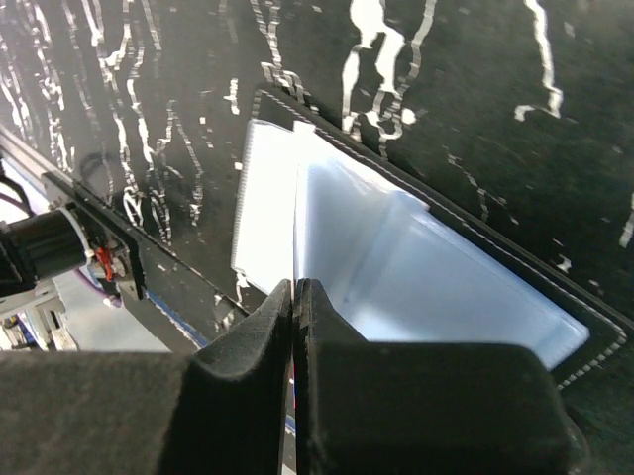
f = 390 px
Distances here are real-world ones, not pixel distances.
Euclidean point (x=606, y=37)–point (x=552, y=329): 7.9 cm
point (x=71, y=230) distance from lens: 37.0 cm
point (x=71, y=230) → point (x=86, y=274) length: 13.8 cm
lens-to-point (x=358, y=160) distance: 14.4 cm
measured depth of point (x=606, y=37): 9.0 cm
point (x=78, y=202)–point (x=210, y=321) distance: 20.3 cm
